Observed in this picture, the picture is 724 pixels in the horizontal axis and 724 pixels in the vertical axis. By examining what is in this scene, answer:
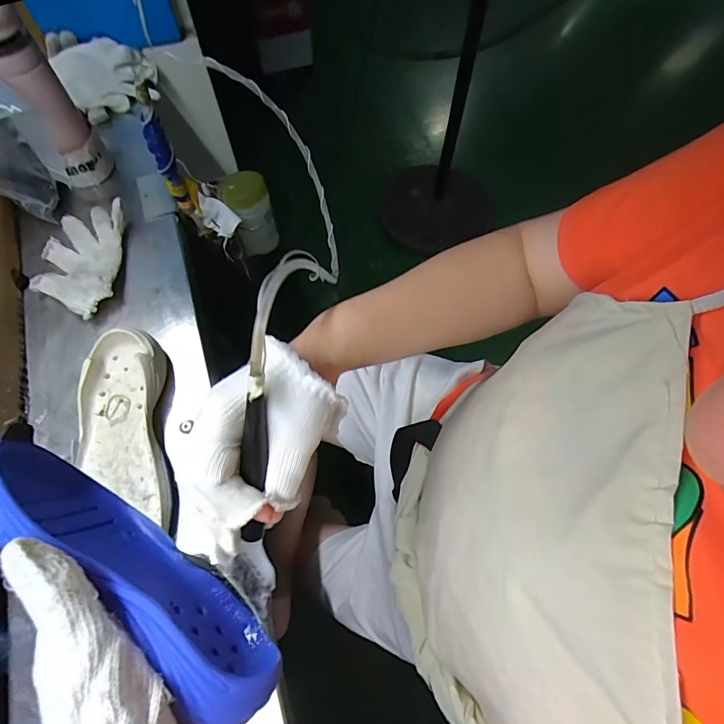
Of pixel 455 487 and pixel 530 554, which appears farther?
pixel 455 487

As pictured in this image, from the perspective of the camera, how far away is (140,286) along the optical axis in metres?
0.582

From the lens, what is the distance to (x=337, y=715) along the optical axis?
3.226 ft

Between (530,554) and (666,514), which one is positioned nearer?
(666,514)

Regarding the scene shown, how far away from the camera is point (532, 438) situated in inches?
8.97

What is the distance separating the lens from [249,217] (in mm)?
716

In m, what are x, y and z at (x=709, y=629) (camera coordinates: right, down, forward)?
(0.114, 0.088, 0.140)

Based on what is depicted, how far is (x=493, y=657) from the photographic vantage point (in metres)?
0.222

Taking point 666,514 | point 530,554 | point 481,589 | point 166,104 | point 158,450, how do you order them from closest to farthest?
point 666,514 → point 530,554 → point 481,589 → point 158,450 → point 166,104

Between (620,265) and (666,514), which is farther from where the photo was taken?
(620,265)

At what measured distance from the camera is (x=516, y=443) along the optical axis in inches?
9.31

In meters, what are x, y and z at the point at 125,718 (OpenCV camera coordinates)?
(-0.109, 0.163, 0.196)

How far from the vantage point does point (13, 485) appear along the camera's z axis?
0.815 feet

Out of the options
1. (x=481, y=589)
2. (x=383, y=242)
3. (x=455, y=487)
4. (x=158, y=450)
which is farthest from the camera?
(x=383, y=242)

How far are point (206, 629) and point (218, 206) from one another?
621mm

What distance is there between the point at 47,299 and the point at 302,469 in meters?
0.513

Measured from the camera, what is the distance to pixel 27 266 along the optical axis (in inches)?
23.55

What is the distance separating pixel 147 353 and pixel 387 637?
1.478ft

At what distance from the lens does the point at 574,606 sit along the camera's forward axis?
7.00 inches

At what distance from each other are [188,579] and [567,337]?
28.5cm

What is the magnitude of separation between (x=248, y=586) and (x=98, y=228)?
55.9 centimetres

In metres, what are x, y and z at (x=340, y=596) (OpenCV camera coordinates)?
(-0.029, 0.314, 0.572)

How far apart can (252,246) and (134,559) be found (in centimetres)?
61.0
